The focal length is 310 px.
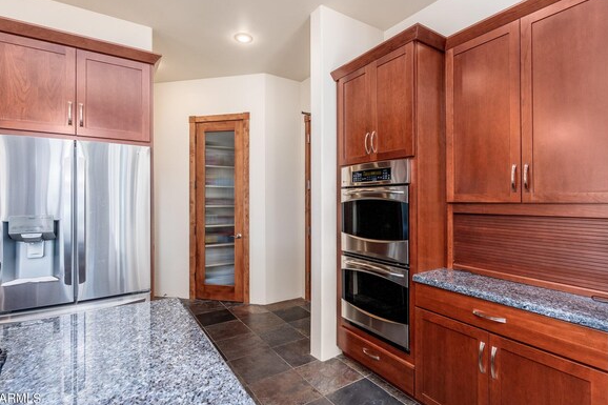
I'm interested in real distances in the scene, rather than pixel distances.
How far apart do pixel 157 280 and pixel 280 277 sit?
5.42 ft

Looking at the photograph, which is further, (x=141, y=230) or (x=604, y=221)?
(x=141, y=230)

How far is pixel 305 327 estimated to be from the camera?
3.38 meters

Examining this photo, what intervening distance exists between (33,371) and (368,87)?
7.76ft

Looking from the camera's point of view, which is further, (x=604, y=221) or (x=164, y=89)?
(x=164, y=89)

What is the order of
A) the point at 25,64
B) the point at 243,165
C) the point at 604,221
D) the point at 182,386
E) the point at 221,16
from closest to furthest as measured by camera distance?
1. the point at 182,386
2. the point at 604,221
3. the point at 25,64
4. the point at 221,16
5. the point at 243,165

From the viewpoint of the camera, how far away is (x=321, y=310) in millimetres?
2684

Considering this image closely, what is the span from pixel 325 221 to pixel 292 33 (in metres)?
1.88

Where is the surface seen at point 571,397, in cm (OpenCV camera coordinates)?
(117, 85, 140)

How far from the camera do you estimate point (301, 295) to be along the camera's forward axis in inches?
171

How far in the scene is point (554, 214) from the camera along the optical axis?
1739 mm

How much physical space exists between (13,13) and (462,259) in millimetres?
3766

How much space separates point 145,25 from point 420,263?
3101 mm

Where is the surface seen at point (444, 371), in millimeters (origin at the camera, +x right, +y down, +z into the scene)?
(824, 993, 1875)

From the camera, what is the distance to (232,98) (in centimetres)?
413

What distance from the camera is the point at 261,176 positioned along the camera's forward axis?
4.08 meters

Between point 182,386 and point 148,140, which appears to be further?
point 148,140

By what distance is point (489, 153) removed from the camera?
6.41 ft

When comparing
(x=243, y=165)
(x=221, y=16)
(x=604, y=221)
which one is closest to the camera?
(x=604, y=221)

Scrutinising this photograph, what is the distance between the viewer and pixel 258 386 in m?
2.34

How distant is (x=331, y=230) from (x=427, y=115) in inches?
46.2

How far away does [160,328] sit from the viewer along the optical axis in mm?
1020

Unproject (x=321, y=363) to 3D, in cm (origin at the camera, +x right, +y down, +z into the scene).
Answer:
(14, 134, 265)
